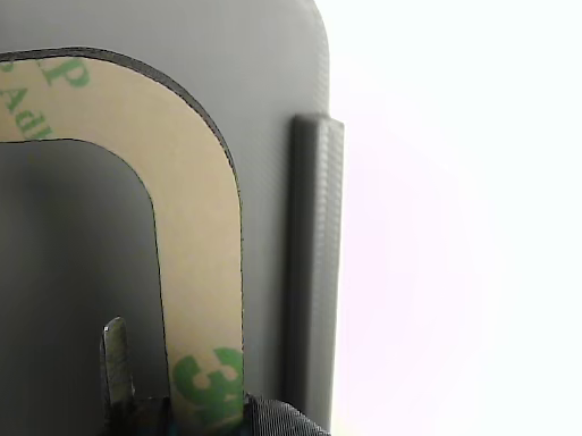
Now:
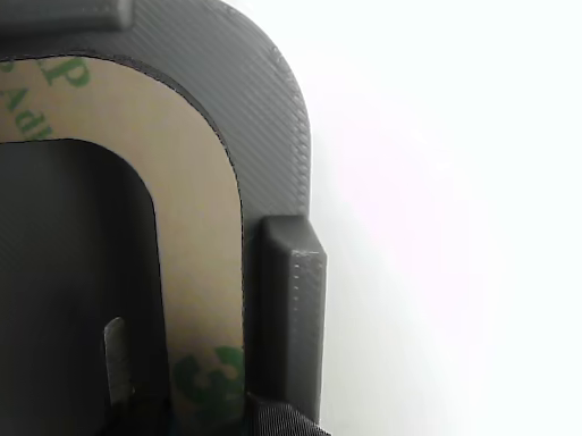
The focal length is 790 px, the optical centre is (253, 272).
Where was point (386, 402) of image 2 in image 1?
[390, 314]
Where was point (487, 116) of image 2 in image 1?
[470, 69]
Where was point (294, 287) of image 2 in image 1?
[318, 147]
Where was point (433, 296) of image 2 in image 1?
[429, 219]
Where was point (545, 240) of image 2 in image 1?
[522, 175]
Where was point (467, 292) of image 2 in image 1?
[458, 217]
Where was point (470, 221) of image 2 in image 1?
[458, 156]
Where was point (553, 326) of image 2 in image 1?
[533, 252]
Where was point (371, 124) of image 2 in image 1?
[375, 72]
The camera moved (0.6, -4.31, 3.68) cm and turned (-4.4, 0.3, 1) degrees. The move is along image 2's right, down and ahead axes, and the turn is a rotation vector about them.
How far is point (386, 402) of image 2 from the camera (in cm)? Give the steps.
In image 1: (390, 314)
Lens distortion: small
With the camera's turn undone = (390, 314) rotated by (4.4, -0.3, -1) degrees = (386, 251)
Parallax in y = 251 − 402 = -151 px
Pixels from centre = 251 − 272 = -21 px
Depth = (focal length × move down − pixels from centre × move ahead) / parallax = (790 × (-4.31) − (-21) × 3.68) / (-151) = (-3404.9 − (-77.28)) / (-151) = -3327.62 / (-151) = 22.0 cm
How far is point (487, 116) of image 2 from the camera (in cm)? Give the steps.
In image 1: (470, 69)
Lens distortion: too large to triangulate
Depth ≈ 19.1 cm
